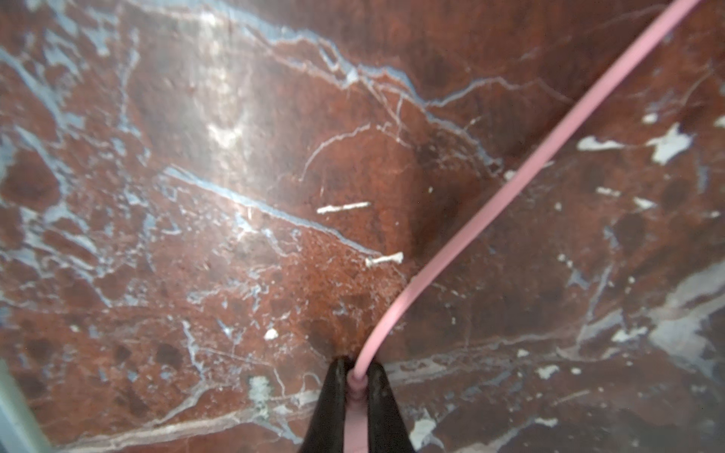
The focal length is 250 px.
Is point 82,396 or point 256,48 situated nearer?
point 256,48

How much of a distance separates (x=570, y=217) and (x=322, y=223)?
79 mm

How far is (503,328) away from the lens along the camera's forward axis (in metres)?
0.09

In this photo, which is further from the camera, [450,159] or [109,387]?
[109,387]

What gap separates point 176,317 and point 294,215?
0.177ft

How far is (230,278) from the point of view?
0.08 m

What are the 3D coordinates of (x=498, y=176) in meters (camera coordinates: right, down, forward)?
(0.043, -0.014, 0.076)

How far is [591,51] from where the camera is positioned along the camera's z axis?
6.7 cm

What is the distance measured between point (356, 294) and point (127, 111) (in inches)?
3.17

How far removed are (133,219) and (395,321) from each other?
0.09m

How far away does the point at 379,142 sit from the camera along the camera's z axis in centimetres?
7.2

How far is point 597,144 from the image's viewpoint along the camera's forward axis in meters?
0.07

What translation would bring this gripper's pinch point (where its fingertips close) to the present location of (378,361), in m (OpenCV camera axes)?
(0.010, -0.003, 0.002)

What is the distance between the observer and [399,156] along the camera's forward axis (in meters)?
0.07

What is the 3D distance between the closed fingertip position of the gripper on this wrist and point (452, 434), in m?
0.06

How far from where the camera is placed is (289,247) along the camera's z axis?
0.08 meters

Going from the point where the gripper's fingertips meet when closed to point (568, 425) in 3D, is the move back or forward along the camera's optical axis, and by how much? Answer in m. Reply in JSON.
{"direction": "forward", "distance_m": 0.018}

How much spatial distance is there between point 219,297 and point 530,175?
0.342ft

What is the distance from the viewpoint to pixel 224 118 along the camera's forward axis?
0.07 metres

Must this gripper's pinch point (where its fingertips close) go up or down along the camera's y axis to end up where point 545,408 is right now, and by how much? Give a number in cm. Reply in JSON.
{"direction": "down", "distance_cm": 2.1}

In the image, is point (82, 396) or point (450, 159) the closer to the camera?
point (450, 159)

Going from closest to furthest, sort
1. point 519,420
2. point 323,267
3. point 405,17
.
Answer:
point 405,17 < point 323,267 < point 519,420

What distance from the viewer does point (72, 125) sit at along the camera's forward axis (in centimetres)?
6.7

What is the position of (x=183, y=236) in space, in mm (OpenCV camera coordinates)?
(-52, 2, 78)

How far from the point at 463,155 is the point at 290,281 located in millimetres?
65

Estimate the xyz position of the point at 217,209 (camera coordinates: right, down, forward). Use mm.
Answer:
(-40, -5, 76)

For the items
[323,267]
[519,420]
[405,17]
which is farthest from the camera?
[519,420]
